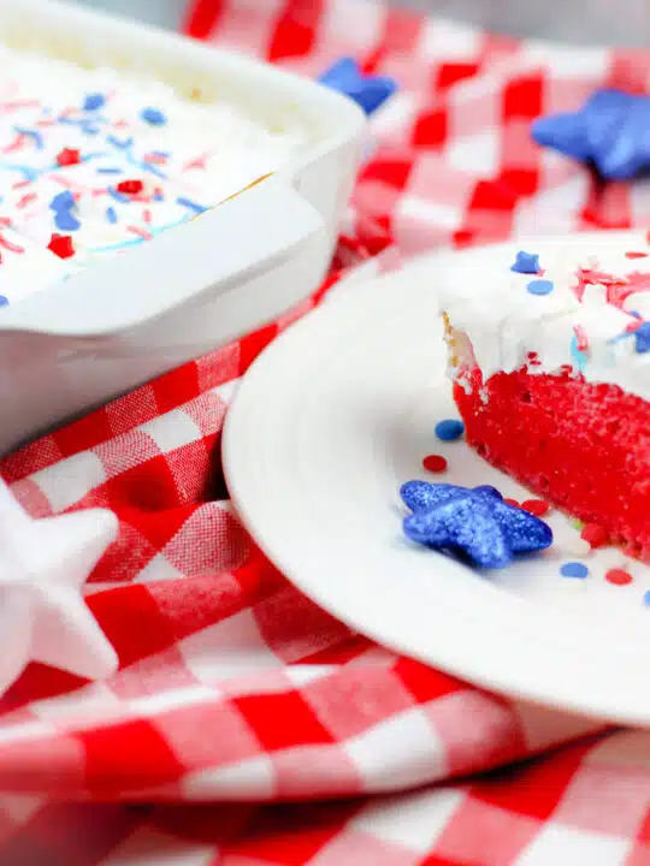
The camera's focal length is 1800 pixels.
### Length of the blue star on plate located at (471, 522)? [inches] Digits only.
1.5

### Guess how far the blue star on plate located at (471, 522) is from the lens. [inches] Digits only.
18.0

